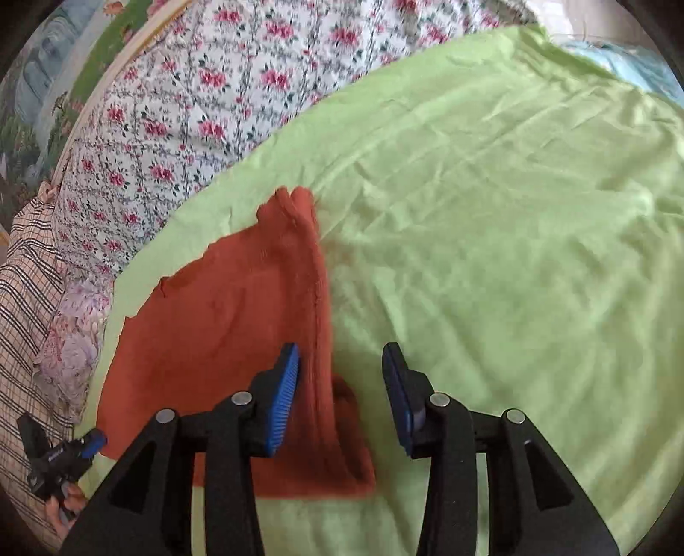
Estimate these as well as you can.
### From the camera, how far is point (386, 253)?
Around 168 millimetres.

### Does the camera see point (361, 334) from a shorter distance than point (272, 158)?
yes

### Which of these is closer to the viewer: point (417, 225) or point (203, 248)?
Closer: point (417, 225)

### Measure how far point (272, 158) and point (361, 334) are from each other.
About 341 millimetres apart.

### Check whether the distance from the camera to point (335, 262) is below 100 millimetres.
no

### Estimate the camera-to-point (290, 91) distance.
Somewhere near 361 millimetres.

